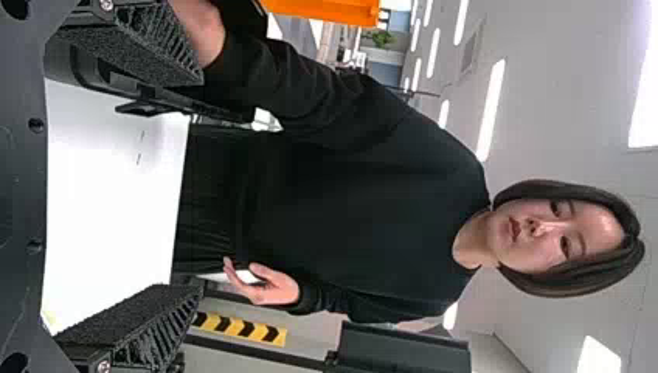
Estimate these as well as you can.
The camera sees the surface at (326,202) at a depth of 69.7 cm.
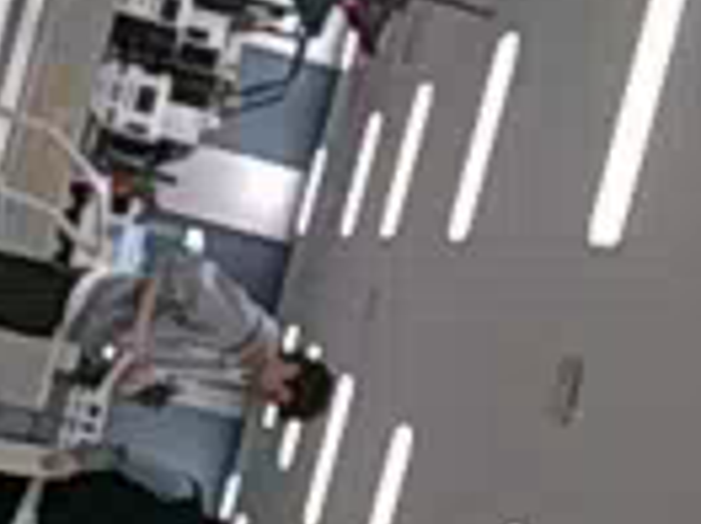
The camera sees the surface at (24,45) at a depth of 615.3 cm.
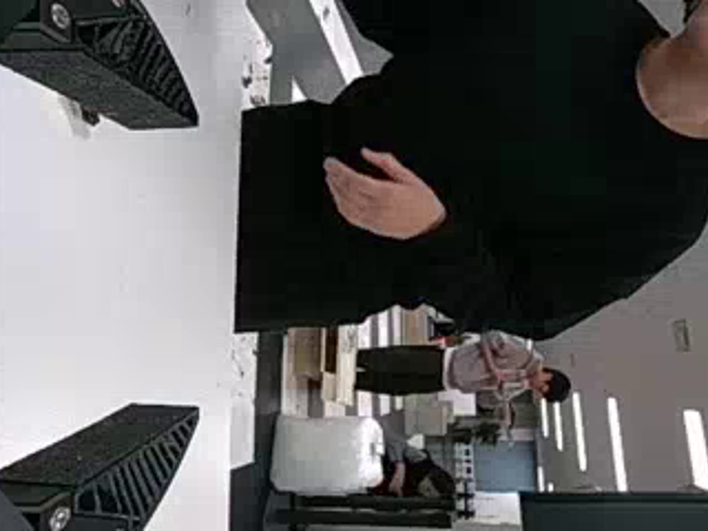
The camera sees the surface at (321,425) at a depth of 241.4 cm.
